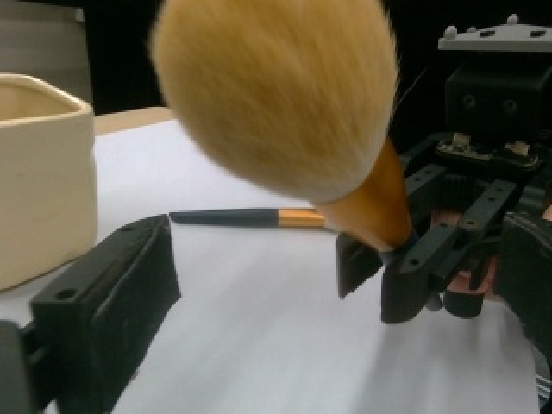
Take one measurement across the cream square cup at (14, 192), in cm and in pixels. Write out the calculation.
Real size ≈ 13.6 cm
Endpoints: (14, 75), (14, 285)
Apparent size = 285 - 75 = 210 px
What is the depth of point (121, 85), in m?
1.290
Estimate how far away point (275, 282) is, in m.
0.294
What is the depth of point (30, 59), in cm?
136.8
